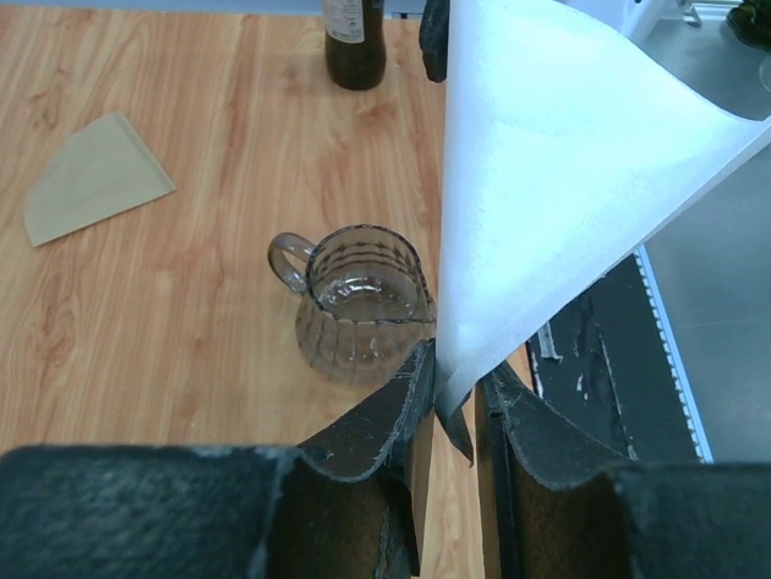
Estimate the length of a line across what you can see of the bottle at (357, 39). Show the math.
Real size ≈ 5.6 cm
Edges: (325, 41), (383, 39)
Size in pixels = √((383 − 325)² + (41 − 39)²) = 58 px
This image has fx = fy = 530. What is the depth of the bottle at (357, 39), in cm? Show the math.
Depth = focal length × real size ÷ size in pixels = 530 × 5.6 ÷ 58 = 51.2 cm
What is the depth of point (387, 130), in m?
0.540
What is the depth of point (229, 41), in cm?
57.8
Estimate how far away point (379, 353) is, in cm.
37.0
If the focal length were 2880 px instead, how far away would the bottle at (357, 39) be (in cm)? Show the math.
Depth = focal length × real size ÷ size in pixels = 2880 × 5.6 ÷ 58 = 278.1 cm
